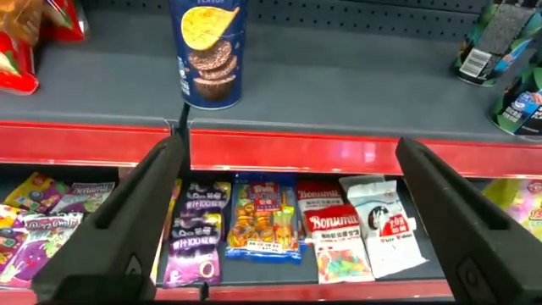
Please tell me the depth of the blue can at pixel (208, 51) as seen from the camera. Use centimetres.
~24.4 cm
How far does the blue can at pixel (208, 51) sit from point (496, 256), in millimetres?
~239 mm
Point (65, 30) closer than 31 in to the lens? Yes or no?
Yes
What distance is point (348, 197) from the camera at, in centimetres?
~69.9 cm
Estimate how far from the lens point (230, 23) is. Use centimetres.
~23.2 cm
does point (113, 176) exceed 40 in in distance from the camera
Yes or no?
No
